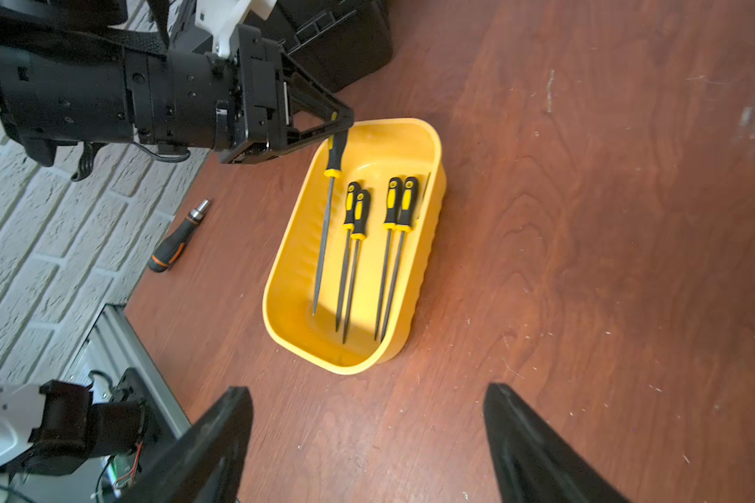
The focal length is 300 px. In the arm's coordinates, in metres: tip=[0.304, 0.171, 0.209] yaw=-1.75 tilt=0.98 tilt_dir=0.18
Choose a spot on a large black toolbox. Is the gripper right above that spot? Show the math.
Large black toolbox: at (328, 21)
Spot straight below the gripper: (481, 390)
Gap right in the image: about -0.121 m
Gap up in the image: about 0.410 m
Image right, in the arm's axes = (cos(yaw), sin(yaw)) = (cos(-1.75), sin(-1.75)) = (-0.178, -0.984)
Image up, in the arm's axes = (-sin(yaw), cos(yaw)) = (0.984, -0.178)
Move = gap right * image right + gap up * image up = -0.121 * (-0.178, -0.984) + 0.410 * (0.984, -0.178) = (0.425, 0.046) m
Goal = tip + move = (0.304, 0.171) + (0.425, 0.046) = (0.729, 0.217) m
Length of the move = sqrt(0.425^2 + 0.046^2) = 0.427 m
Lined up (within 0.02 m)? 0.427 >= 0.02, so no
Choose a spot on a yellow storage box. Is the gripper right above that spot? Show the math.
Yellow storage box: at (391, 148)
Spot straight below the gripper: (481, 390)
Gap right in the image: about -0.067 m
Gap up in the image: about 0.247 m
Image right, in the arm's axes = (cos(yaw), sin(yaw)) = (cos(-1.75), sin(-1.75)) = (-0.178, -0.984)
Image up, in the arm's axes = (-sin(yaw), cos(yaw)) = (0.984, -0.178)
Move = gap right * image right + gap up * image up = -0.067 * (-0.178, -0.984) + 0.247 * (0.984, -0.178) = (0.255, 0.022) m
Goal = tip + move = (0.304, 0.171) + (0.255, 0.022) = (0.559, 0.193) m
Length of the move = sqrt(0.255^2 + 0.022^2) = 0.256 m
Lined up (within 0.02 m)? 0.256 >= 0.02, so no
